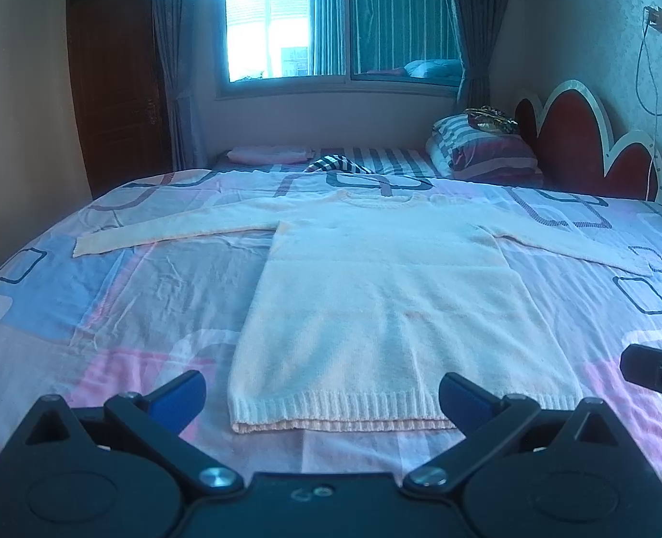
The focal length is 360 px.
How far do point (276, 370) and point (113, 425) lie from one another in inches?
10.15

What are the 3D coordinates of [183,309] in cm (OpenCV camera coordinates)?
(-18.0, 4.8, 41.0)

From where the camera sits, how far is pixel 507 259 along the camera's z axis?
0.53 m

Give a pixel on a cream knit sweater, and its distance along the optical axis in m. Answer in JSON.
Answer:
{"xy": [391, 300], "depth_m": 0.425}

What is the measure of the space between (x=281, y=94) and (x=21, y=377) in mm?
2186

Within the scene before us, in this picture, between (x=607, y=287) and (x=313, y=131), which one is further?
(x=313, y=131)

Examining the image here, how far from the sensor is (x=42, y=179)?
1890mm

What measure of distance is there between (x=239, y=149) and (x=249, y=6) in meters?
1.06

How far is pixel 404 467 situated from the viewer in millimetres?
246

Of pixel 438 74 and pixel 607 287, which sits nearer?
pixel 607 287

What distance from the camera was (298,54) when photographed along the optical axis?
212.6cm

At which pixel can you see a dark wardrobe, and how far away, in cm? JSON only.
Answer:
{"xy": [117, 93], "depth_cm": 199.0}

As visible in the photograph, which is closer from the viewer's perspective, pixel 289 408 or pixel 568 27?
pixel 289 408

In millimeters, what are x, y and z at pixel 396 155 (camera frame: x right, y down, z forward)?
(395, -685, 2070)

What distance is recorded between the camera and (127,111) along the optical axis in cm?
206.4

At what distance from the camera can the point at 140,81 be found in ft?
6.38

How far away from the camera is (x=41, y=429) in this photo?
0.06 meters

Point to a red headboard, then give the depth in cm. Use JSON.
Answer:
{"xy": [588, 146], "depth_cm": 129.3}

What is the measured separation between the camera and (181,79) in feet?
6.25

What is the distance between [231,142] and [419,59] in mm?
1432
